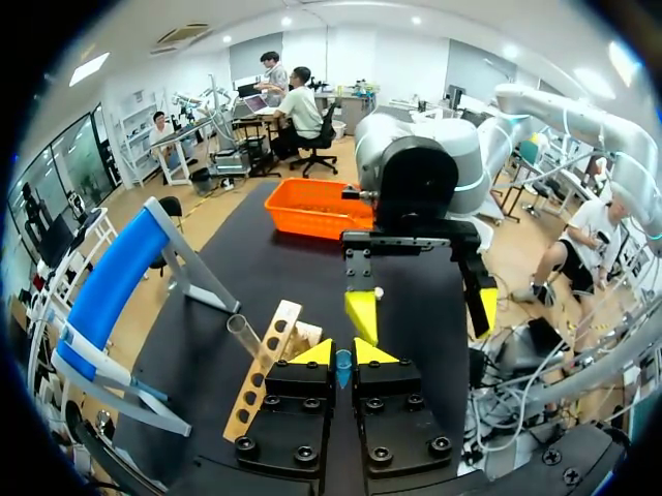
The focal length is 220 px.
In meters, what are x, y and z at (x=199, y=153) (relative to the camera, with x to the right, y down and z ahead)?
(-2.823, -2.085, 3.294)

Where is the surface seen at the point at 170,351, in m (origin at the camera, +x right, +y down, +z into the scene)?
(-0.368, 0.199, 0.331)

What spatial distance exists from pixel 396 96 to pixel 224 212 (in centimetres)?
431.8

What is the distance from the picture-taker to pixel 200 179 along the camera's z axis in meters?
2.016

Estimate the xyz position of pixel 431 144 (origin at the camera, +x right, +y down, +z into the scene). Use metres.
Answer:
(0.071, -0.091, 0.146)

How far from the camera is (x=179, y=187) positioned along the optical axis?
2354 millimetres

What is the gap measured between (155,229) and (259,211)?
415 mm

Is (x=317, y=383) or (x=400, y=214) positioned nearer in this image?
(x=317, y=383)

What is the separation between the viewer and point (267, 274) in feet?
1.582

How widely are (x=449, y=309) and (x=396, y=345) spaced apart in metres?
0.150

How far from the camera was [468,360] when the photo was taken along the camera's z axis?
0.350 m

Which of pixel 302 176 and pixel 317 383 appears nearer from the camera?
pixel 317 383

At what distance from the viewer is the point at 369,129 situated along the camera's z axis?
0.925 ft

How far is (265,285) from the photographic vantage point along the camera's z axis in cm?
46.1

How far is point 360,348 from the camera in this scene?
0.329ft

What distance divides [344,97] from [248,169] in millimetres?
2024

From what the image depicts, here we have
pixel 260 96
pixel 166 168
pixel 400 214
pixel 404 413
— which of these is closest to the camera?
pixel 404 413

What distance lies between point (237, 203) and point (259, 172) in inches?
24.18

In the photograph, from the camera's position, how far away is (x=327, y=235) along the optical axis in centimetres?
55.4

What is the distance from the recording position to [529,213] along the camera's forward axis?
2.226 m

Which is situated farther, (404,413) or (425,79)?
(425,79)

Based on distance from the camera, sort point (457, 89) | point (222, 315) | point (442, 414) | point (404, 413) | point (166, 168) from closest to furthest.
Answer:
point (404, 413) → point (442, 414) → point (222, 315) → point (166, 168) → point (457, 89)

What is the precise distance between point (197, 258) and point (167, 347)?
23.7 centimetres
